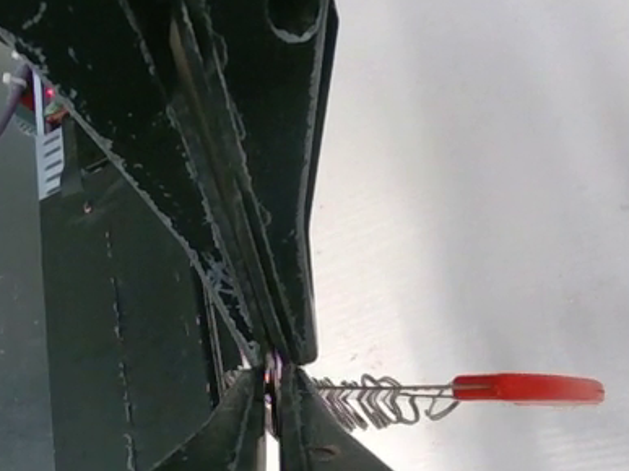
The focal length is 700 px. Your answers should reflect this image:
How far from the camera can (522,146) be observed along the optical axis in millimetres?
394

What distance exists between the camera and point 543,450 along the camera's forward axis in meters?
0.339

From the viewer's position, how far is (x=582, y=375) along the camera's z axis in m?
0.343

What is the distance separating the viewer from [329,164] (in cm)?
44.1

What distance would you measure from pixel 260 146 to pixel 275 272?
0.086 feet

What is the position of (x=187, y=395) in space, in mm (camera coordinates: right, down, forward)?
(-80, 100, 429)

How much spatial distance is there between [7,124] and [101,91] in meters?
0.524

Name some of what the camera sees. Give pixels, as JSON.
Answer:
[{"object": "coiled silvery wire", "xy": [374, 400]}]

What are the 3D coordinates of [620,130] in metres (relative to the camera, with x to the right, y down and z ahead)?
(0.157, -0.053, 0.376)

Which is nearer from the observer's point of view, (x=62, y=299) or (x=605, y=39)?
(x=605, y=39)

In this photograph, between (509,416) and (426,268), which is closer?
(509,416)

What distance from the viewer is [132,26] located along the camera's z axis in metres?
0.093

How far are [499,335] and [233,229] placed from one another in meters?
0.278

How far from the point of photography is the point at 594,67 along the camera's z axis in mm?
392

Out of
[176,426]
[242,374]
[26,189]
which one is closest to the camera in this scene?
[242,374]

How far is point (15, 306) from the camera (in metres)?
0.518

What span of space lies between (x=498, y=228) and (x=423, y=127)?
79 millimetres

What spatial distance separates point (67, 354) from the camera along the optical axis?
48.0cm
